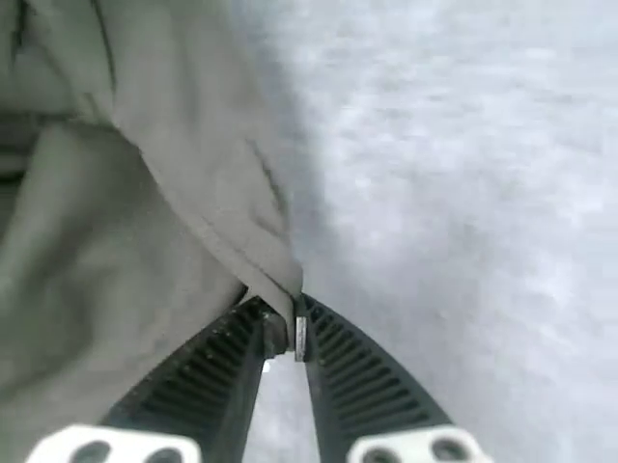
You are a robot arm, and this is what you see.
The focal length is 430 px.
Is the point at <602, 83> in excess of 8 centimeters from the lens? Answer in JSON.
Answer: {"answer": true}
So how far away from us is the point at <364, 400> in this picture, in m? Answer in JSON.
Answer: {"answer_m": 0.091}
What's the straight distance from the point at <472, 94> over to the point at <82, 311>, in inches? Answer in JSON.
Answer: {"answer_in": 6.8}
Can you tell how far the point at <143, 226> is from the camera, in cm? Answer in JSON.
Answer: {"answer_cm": 16.0}
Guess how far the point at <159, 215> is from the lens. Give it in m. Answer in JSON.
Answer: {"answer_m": 0.159}
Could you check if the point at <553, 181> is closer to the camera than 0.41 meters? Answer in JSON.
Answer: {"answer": true}
